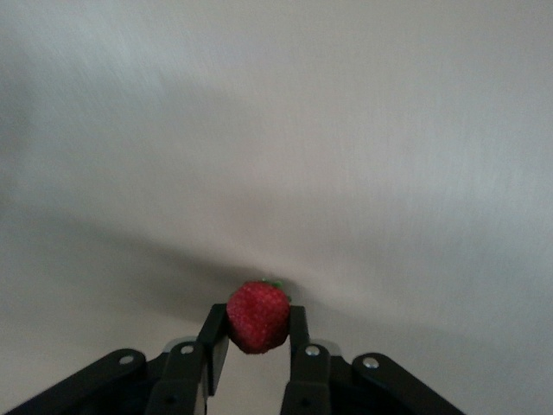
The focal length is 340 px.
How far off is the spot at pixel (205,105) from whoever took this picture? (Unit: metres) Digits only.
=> 0.150
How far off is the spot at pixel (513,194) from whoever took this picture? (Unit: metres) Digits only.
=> 0.158
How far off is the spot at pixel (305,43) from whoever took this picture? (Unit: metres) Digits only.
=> 0.145
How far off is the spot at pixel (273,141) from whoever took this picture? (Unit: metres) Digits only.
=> 0.153
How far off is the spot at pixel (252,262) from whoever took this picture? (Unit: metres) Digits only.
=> 0.164
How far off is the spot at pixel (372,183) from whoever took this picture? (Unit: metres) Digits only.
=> 0.157
